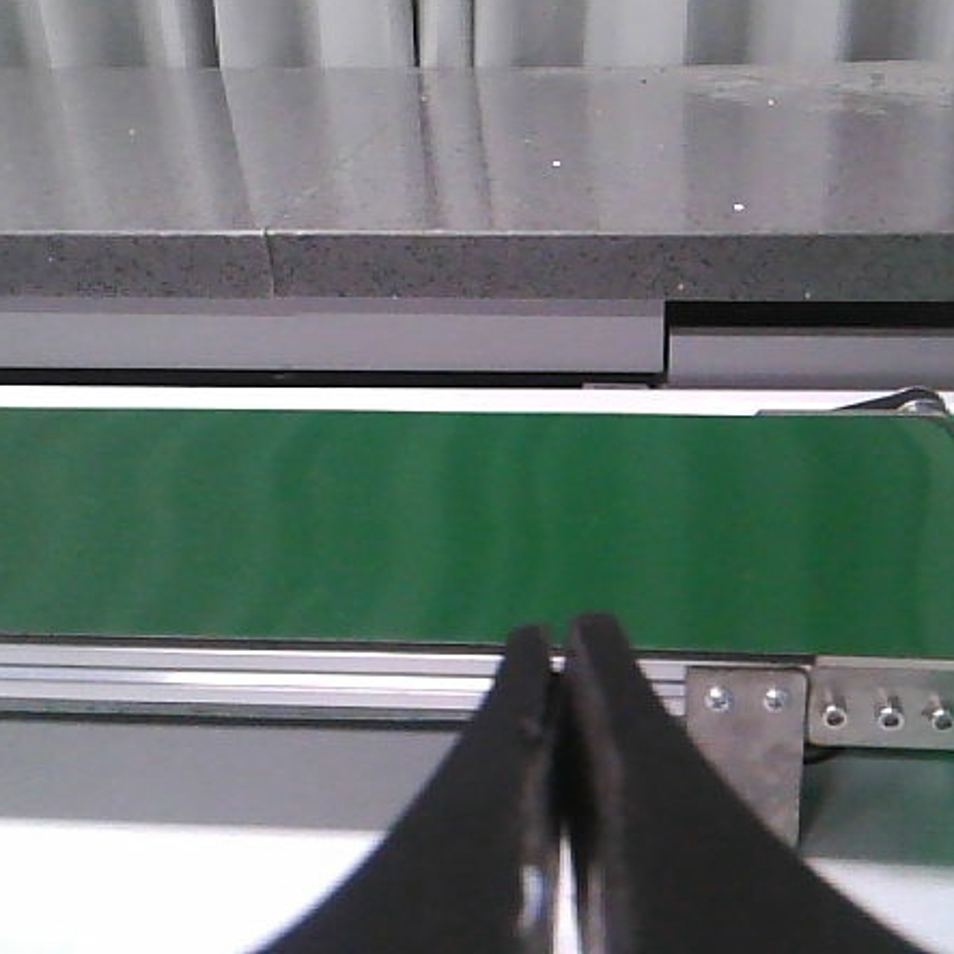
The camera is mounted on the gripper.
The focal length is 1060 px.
(1) Must the jaws be moved left so they line up with the bolted metal bracket? Answer in JSON.
Solution: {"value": false}
(2) What's the along-axis gap between the gripper tips and the bolted metal bracket (inches)? Answer in JSON.
Solution: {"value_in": 5.9}
(3) From the wrist camera's point of view, how high or low is the bolted metal bracket relative to the gripper's aim (inches)? Answer in JSON. Use signs: + is down.
Solution: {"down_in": 4.4}
